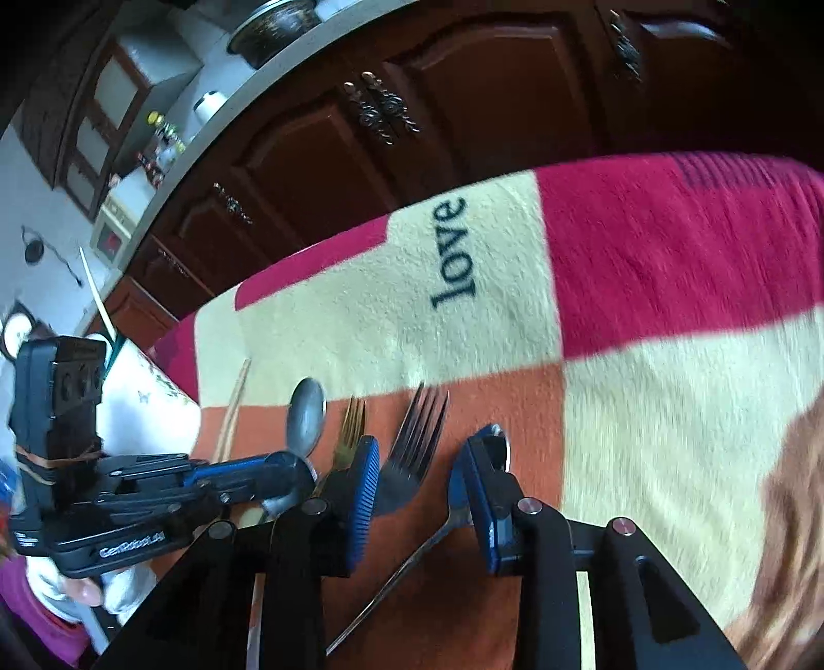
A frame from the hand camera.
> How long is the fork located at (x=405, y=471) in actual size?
Around 0.064 m.
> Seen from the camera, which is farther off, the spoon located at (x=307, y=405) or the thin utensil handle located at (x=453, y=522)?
The spoon.
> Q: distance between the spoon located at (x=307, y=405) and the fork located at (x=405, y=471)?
Around 0.076 m.
